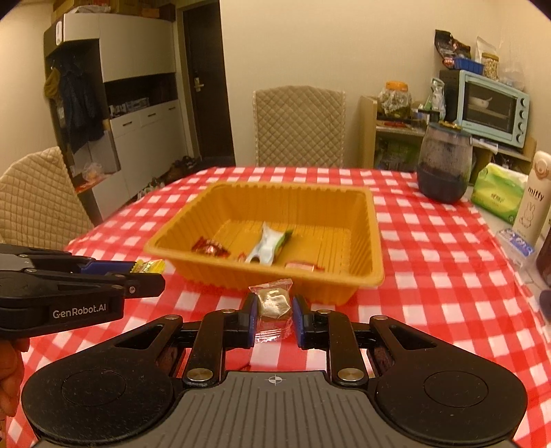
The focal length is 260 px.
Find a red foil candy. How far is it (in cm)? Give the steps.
Pixel: (208, 247)
Endpoints: (194, 243), (229, 255)
Apparent size = sqrt((229 - 194)**2 + (255 - 243)**2) = 37 px
Real size ~ 5.6 cm
Distance from the camera = focal length * real size / apparent size = 260 * 5.6 / 37 = 39.4 cm
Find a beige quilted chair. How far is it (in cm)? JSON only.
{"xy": [299, 126], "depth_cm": 112.4}
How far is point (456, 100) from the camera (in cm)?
82.7
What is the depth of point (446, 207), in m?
0.454
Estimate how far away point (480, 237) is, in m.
0.354
